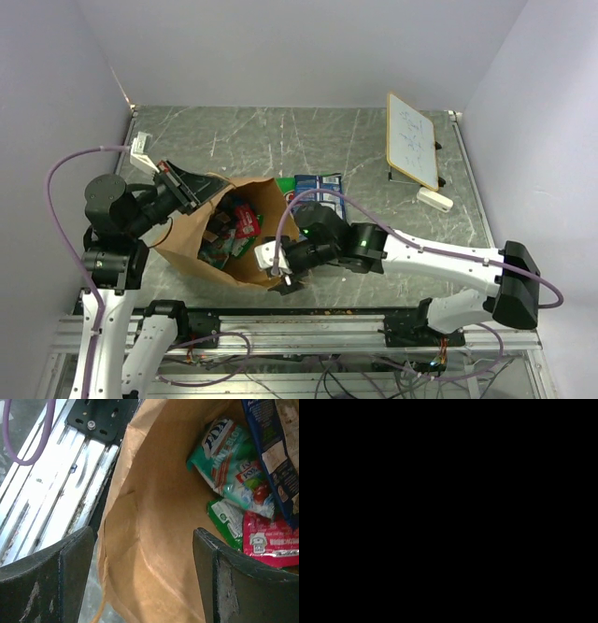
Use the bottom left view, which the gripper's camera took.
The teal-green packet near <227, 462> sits 0.302 m from the camera.
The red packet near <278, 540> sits 0.283 m from the camera.
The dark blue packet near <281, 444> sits 0.277 m from the camera.
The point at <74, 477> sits 0.318 m from the camera.
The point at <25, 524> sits 0.297 m from the camera.
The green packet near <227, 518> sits 0.313 m from the camera.
